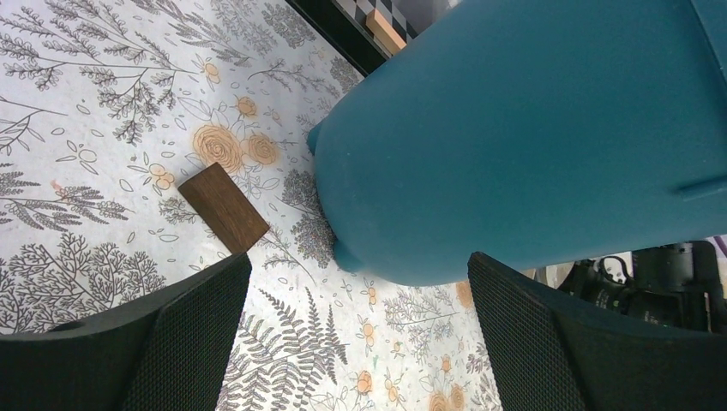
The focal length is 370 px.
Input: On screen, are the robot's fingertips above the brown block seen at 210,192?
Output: No.
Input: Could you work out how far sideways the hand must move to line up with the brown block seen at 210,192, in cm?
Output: Left by 10.0 cm.
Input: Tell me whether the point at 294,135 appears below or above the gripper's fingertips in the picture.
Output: Above.
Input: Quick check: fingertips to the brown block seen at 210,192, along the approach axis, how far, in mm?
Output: 82 mm.
